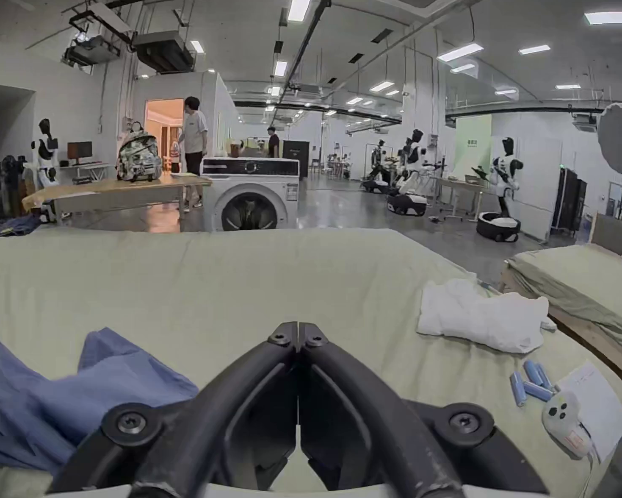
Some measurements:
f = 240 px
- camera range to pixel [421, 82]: 512 centimetres
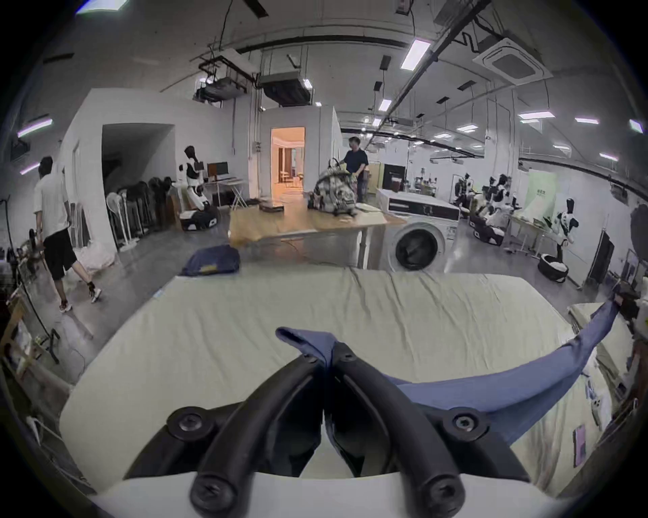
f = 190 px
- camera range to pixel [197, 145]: 369 centimetres
